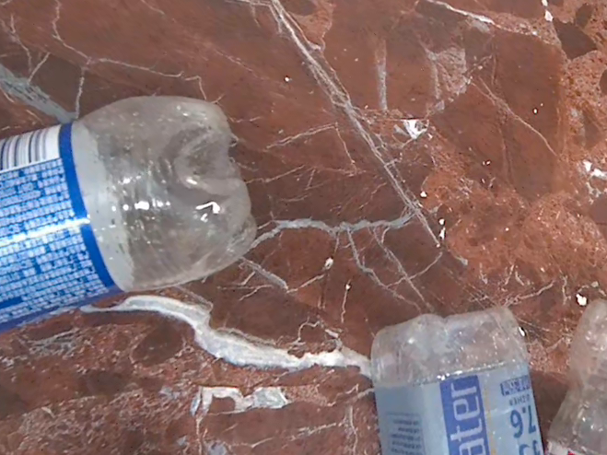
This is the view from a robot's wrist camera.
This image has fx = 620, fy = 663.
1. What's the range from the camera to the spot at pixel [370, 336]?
Approx. 283 millimeters.
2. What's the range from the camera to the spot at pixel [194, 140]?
Approx. 213 millimeters.
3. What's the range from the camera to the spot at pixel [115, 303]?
Approx. 264 millimeters.
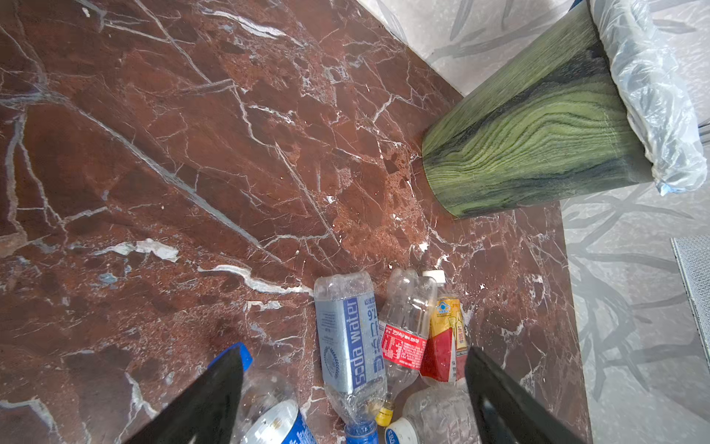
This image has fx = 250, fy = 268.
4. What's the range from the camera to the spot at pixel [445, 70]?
Approx. 551 millimeters.
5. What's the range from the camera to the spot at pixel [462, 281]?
Approx. 432 millimeters.
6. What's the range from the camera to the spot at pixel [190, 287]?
Approx. 226 millimeters.
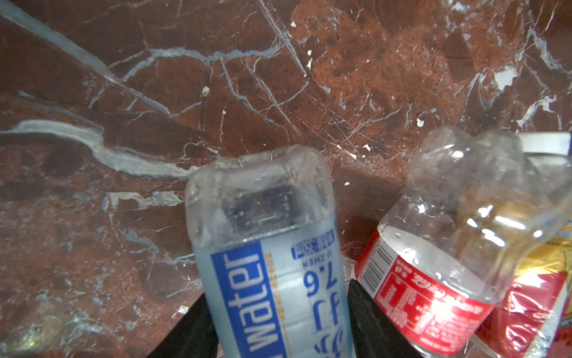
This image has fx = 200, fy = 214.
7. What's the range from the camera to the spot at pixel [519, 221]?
Approx. 87 millimeters.
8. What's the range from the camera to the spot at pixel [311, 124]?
Approx. 121 millimeters.
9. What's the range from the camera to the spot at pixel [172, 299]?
Approx. 119 millimeters.
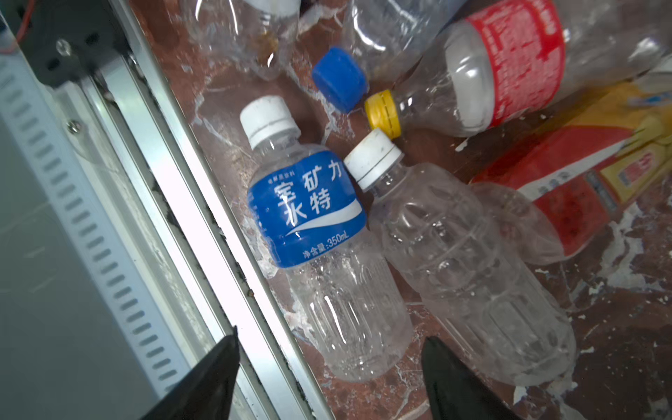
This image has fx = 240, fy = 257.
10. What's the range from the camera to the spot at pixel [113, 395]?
Approx. 209 millimeters.
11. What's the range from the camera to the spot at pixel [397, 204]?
Approx. 129 millimeters.
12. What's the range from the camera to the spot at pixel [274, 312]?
Approx. 198 millimeters.
